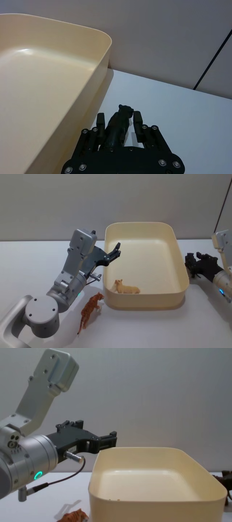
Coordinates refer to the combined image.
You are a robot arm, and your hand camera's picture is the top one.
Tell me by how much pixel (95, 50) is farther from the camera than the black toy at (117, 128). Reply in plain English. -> Measured from the camera, pixel (95, 50) sits behind the black toy at (117, 128) by 5.8 inches.
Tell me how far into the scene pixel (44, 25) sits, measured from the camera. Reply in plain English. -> Pixel (44, 25) appears at a camera distance of 11.5 inches.
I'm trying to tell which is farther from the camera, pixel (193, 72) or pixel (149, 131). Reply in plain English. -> Of pixel (193, 72) and pixel (149, 131), the one with the larger depth is pixel (193, 72).
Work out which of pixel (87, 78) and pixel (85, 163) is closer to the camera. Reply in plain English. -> Of pixel (87, 78) and pixel (85, 163), the camera is closer to pixel (85, 163).
